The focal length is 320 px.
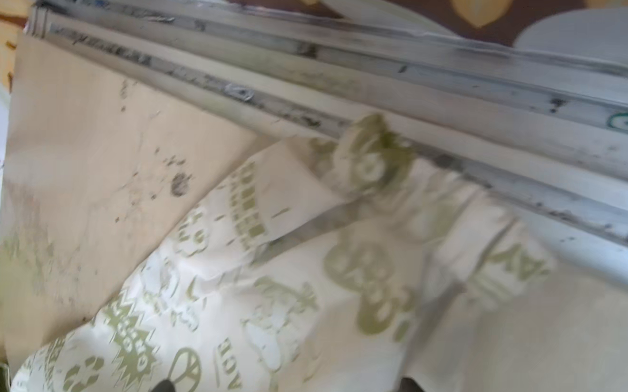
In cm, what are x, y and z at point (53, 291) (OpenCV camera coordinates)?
(-27.1, 9.3, 30.1)

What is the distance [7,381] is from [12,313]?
0.09 m

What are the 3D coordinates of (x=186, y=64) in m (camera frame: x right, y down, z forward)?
(-0.094, -0.088, 0.230)

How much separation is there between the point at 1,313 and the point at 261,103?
47.5 centimetres

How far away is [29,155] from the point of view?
0.33m

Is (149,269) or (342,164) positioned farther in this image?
(149,269)

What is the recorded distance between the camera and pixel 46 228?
310 mm

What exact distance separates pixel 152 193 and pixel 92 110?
0.361 ft

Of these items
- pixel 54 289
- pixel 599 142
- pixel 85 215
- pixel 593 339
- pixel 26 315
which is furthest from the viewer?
pixel 26 315

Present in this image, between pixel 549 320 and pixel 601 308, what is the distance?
0.01 m

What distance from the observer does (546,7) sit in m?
0.12

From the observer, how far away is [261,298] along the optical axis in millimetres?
153

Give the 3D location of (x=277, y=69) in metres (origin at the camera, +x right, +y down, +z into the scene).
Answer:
(-0.027, -0.080, 0.224)

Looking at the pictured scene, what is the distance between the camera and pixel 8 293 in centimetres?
36.8

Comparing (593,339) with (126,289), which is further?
(126,289)

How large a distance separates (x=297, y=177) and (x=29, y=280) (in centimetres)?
39.1

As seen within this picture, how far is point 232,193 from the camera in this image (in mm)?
158

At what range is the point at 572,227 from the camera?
5.02 inches

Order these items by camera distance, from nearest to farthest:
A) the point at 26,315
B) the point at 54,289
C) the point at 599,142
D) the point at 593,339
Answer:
the point at 593,339 < the point at 599,142 < the point at 54,289 < the point at 26,315

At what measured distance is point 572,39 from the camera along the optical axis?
0.457ft

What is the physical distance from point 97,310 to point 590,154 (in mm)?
342

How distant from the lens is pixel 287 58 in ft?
0.73

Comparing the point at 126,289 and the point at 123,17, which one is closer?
the point at 126,289
